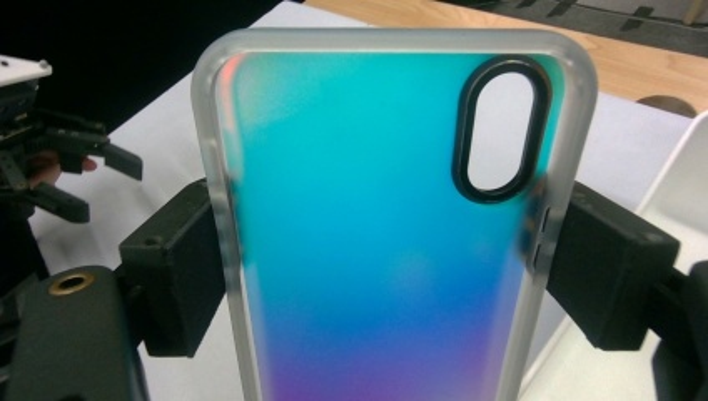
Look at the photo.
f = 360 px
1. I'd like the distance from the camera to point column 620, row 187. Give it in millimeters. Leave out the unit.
279
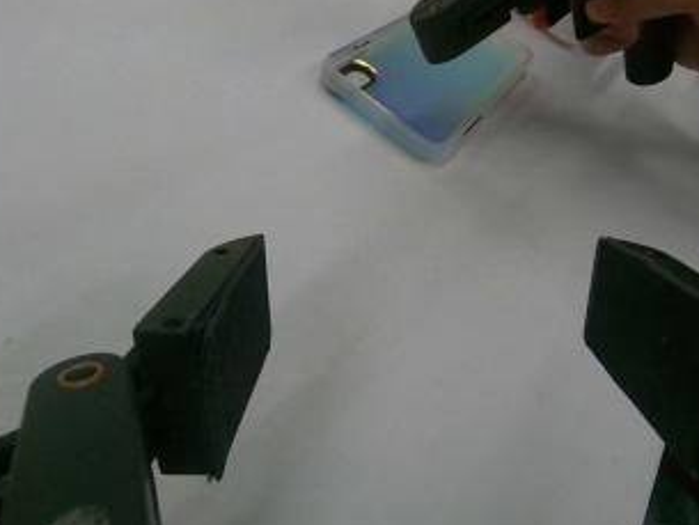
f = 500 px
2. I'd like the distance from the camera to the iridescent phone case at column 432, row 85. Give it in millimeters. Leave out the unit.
270
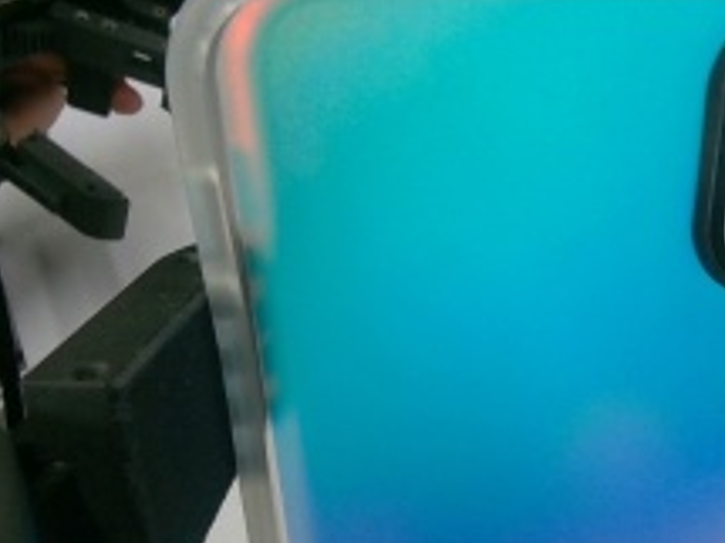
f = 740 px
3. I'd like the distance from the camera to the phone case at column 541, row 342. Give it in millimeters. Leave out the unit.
84
